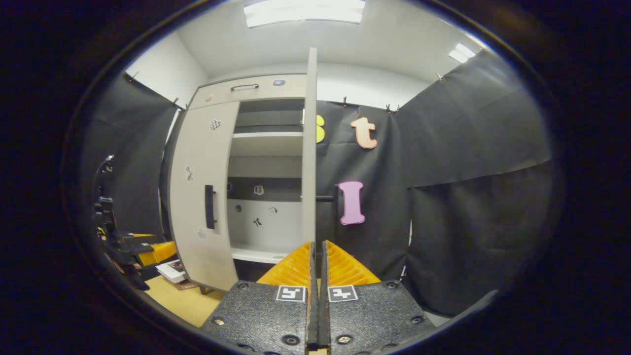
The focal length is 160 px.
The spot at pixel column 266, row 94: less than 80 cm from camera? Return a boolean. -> True
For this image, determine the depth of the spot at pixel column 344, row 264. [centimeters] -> About 9.2 cm.
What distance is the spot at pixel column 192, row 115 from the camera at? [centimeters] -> About 38.6 cm from the camera.
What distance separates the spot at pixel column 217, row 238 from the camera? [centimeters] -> It's 36.2 cm away.
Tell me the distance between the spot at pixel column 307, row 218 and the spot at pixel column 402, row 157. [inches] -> I'd say 39.9 in.
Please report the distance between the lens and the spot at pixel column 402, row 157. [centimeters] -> 95.7 cm from the camera.
